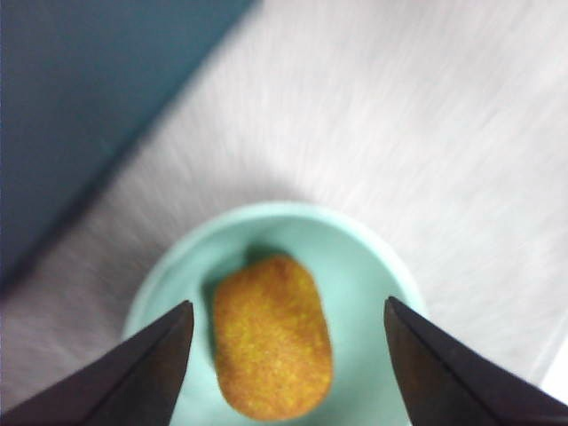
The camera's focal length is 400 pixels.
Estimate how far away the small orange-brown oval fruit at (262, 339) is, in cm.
17.5
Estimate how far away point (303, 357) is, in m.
0.168
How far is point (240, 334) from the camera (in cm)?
16.5
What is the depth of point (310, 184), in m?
0.225
